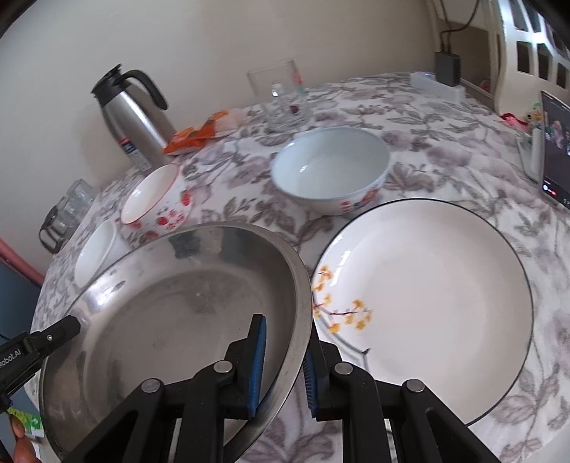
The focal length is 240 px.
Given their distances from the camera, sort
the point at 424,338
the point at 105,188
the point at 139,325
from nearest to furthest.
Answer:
1. the point at 424,338
2. the point at 139,325
3. the point at 105,188

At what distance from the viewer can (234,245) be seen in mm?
174

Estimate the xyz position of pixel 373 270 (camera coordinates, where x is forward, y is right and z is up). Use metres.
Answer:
(0.184, 0.072, -0.031)

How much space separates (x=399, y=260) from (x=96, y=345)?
0.932ft

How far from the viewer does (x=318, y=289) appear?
168mm

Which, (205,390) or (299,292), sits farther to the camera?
(299,292)

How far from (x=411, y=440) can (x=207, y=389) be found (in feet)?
0.211

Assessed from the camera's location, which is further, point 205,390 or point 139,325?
point 139,325

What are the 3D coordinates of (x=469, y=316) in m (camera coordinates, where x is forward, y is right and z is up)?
(0.135, 0.144, -0.060)

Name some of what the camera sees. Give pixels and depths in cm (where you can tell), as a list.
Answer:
- strawberry bowl [158, 200]
- phone [560, 149]
- steel plate [183, 304]: 17.4 cm
- glass mug [279, 95]
- pale blue bowl [330, 169]: 24.1 cm
- steel thermos jug [132, 111]: 37.5 cm

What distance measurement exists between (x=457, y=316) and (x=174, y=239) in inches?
9.63

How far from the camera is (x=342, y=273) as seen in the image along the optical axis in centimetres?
18.1

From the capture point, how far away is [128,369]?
5.40 inches

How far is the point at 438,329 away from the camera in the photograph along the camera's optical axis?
0.457 ft

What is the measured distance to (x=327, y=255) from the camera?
0.585ft

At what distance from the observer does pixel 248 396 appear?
0.062 metres

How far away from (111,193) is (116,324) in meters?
0.544

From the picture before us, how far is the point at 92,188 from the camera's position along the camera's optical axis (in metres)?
0.562
